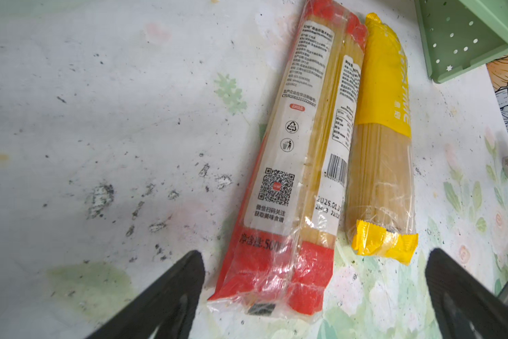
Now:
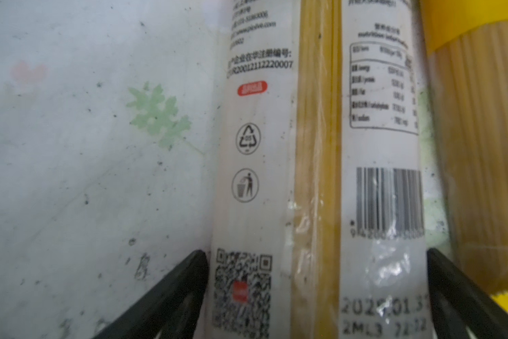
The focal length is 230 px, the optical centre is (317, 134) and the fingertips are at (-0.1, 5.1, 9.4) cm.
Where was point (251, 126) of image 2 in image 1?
[294, 122]
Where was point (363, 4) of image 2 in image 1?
[344, 96]
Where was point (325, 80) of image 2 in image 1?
[325, 117]
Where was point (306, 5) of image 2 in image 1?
[324, 85]
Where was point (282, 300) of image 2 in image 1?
[296, 192]
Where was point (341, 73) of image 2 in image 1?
[332, 118]
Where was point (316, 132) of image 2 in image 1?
[319, 135]
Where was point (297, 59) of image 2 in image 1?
[317, 104]
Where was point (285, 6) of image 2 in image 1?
[317, 81]
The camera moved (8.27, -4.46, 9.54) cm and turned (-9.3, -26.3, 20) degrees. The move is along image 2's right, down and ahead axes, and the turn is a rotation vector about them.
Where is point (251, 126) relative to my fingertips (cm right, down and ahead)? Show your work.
Match in image 1: (294, 122)
Lens distortion: small
With the camera's turn undone = (294, 122) rotated by (9.3, 26.3, -20) degrees = (392, 72)
Parallax in x = 392 - 251 = 141 px
Pixels from centre = 392 - 317 = 75 px
Depth = (focal length · move right - pixels from centre · move ahead) / parallax = (230 · 8.27 - 75 · 9.54) / 141 = (1902.1 - 715.5) / 141 = 1186.6 / 141 = 8.4 cm
Right of the camera = (x - centre x) · depth / focal length = (251 - 317) · 8.4 / 230 = -2.4 cm
Down from the camera = (y - centre y) · depth / focal length = (126 - 134) · 8.4 / 230 = -0.3 cm
Offset = (right, down, depth) - fingertips = (-2.4, -0.3, 8.4) - (-0.1, 5.1, 9.4) = (-2.3, -5.4, -1.0) cm
If I closed now, would that point be between the fingertips? no
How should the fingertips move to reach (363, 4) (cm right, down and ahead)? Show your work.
Match in image 1: (344, 96)
Lens distortion: small
With the camera's turn undone = (344, 96) rotated by (9.3, 26.3, -20) degrees = (441, 17)
Parallax in x = 441 - 363 = 78 px
Pixels from centre = 441 - 317 = 124 px
Depth = (focal length · move right - pixels from centre · move ahead) / parallax = (230 · 8.27 - 124 · 9.54) / 78 = (1902.1 - 1182.96) / 78 = 719.14 / 78 = 9.2 cm
Right of the camera ≈ 1.9 cm
Down from the camera ≈ -4.9 cm
Offset = (right, down, depth) - fingertips = (1.9, -4.9, 9.2) - (-0.1, 5.1, 9.4) = (2.0, -10.0, -0.2) cm
If I closed now, would that point be between the fingertips? no
